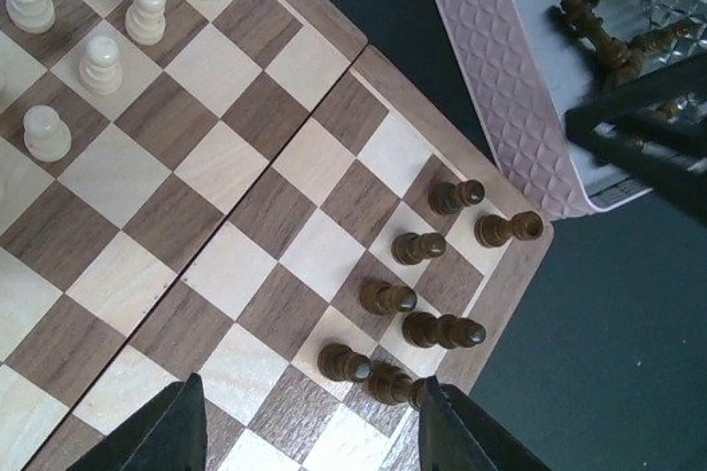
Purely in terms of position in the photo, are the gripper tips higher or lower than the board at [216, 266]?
lower
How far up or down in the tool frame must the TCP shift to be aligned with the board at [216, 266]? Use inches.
1.3 in down
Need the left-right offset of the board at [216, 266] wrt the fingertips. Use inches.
1.6 in left
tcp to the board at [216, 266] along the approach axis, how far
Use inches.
about 4.4 in
